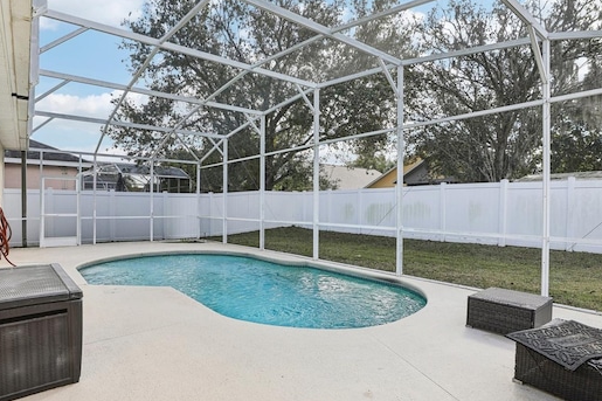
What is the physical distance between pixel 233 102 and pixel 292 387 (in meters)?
10.7

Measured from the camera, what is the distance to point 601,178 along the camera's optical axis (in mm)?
8380

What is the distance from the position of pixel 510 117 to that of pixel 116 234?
13.5m

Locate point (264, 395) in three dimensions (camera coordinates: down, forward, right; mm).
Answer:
(1297, 2405, -237)

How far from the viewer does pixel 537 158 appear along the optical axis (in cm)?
1223

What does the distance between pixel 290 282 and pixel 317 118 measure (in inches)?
147

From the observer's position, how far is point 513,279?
643 centimetres

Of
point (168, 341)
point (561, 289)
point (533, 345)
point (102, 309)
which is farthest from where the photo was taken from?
point (561, 289)

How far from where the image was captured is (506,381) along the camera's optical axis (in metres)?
2.57

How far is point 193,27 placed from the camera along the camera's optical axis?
11.5 m

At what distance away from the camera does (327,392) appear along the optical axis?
8.01 ft

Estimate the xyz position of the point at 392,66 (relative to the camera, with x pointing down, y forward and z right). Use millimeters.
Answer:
(-2724, 7406, 1865)

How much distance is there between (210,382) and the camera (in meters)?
2.61

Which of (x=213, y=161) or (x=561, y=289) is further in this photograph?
(x=213, y=161)

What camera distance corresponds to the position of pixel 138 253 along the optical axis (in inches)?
392

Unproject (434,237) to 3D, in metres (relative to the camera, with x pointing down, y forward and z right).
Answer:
(1.14, 10.81, 4.04)

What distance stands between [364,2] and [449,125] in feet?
15.4

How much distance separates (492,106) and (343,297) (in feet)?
28.6

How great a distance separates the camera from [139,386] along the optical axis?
257 cm

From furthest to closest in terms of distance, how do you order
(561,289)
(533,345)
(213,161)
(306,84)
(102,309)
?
(213,161) → (306,84) → (561,289) → (102,309) → (533,345)

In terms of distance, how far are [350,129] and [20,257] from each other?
1005 centimetres

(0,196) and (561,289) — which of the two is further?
(0,196)

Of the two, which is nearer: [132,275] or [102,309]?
[102,309]
